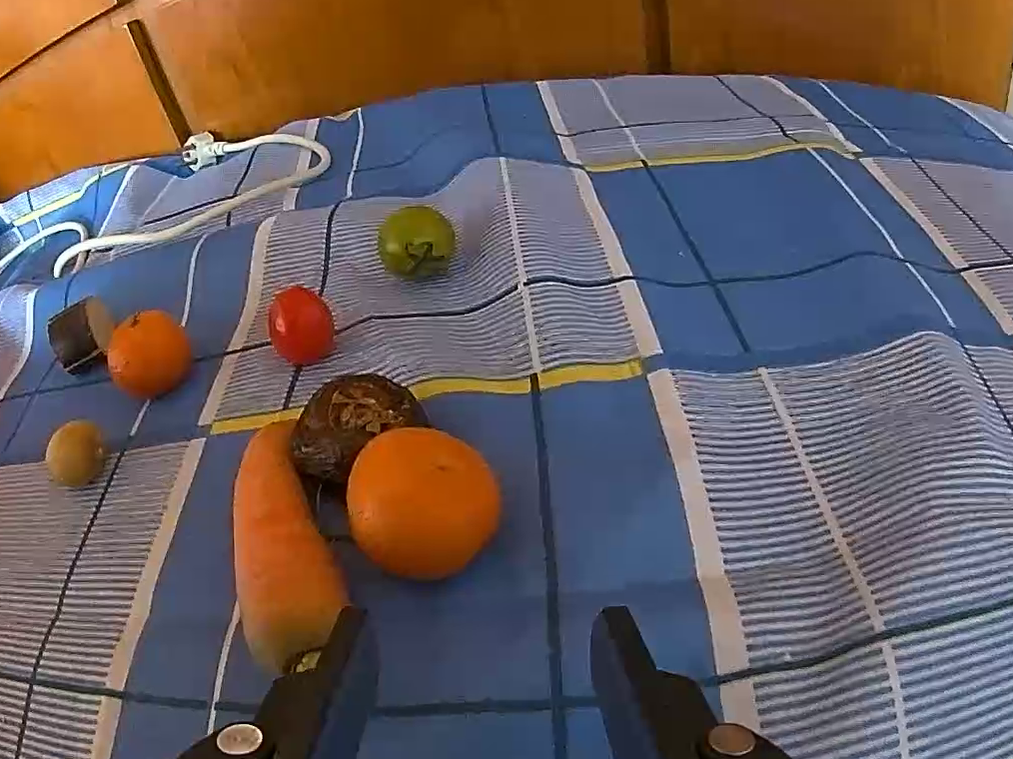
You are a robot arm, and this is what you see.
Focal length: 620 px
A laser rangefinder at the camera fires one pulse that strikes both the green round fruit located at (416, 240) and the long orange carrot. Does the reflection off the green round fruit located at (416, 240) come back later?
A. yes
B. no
A
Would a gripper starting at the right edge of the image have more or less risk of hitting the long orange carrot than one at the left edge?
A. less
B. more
A
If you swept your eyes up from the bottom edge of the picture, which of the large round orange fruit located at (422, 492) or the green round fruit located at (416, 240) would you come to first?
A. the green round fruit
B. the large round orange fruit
B
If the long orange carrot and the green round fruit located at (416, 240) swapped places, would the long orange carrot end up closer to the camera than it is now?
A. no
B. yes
A
